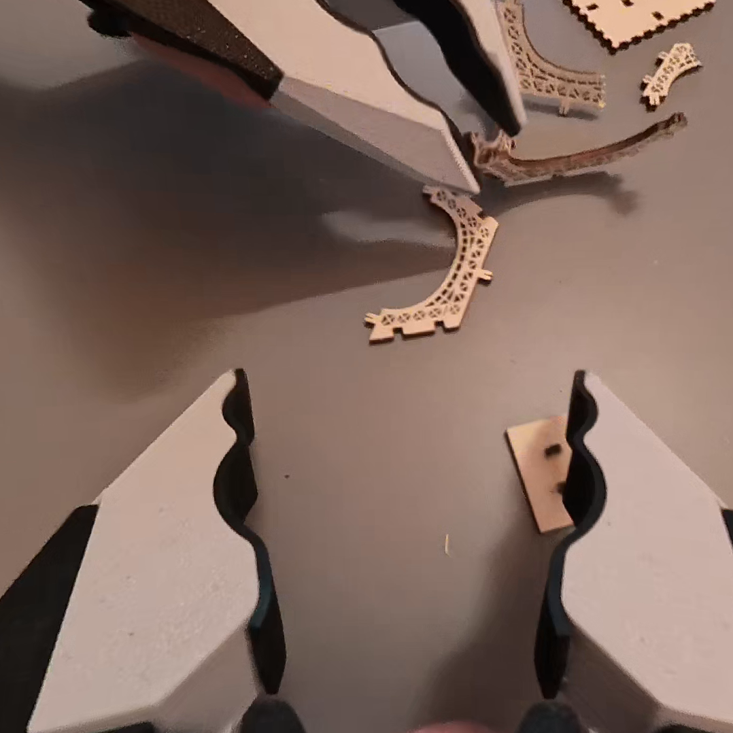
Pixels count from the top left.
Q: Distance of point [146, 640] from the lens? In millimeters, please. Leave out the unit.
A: 67
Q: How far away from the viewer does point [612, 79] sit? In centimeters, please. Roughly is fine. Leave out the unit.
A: 21
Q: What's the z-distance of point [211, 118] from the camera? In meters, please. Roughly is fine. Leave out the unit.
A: 0.23
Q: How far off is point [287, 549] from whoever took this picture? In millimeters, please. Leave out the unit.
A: 158
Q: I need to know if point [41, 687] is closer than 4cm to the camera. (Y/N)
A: N
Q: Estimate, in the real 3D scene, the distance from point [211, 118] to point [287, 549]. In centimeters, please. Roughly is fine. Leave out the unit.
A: 17
